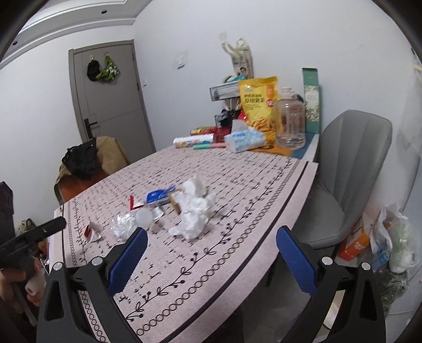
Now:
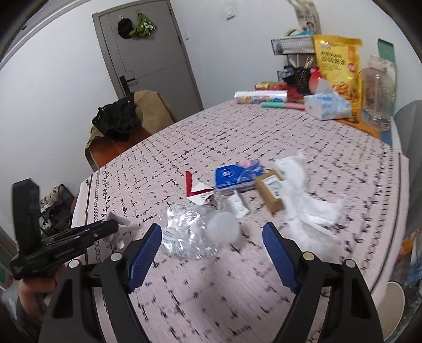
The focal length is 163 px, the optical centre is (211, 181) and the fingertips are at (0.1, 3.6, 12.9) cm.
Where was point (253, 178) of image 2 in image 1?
[167, 195]
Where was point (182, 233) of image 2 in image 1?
[125, 226]
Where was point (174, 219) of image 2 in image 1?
[120, 217]
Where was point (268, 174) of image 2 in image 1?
[176, 191]
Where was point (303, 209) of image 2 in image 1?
[189, 205]
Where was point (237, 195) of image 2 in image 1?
[159, 206]
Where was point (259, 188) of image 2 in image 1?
[171, 200]
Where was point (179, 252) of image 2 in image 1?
[122, 235]
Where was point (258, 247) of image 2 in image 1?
[166, 231]
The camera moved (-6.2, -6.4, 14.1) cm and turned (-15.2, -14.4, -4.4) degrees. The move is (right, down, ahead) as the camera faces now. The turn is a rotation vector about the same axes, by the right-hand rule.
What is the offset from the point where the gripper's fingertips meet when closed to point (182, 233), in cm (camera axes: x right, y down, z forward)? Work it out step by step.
In image 1: (125, 226)
Lens distortion: too large to triangulate
Estimated depth ~ 16.9 cm
Right of the camera ~ -3.1 cm
Down from the camera ~ 5.7 cm
Offset = (right, down, depth) - fingertips = (-3.1, 5.7, 16.9) - (0.1, 3.6, 12.9) = (-3.2, 2.1, 4.0) cm
If I closed now, would that point be between the fingertips? no
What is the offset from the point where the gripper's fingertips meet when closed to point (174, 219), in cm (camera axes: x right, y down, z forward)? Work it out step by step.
In image 1: (120, 217)
Lens distortion: too large to triangulate
Estimated depth ~ 18.4 cm
Right of the camera ~ -4.3 cm
Down from the camera ~ 4.5 cm
Offset = (right, down, depth) - fingertips = (-4.3, 4.5, 18.4) - (0.1, 3.6, 12.9) = (-4.4, 0.9, 5.5) cm
If I closed now, would that point be between the fingertips? no
